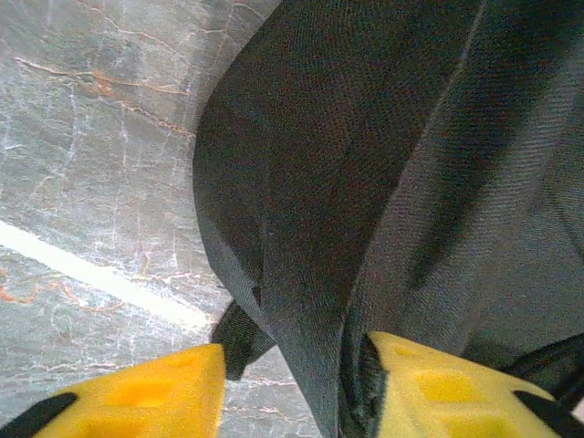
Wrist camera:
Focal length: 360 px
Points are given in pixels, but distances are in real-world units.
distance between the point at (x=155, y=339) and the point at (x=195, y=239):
6 cm.
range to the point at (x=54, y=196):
15 cm.
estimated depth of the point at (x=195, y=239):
19 cm.
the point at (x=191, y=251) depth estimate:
19 cm.
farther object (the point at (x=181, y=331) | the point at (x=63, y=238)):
The point at (x=181, y=331).
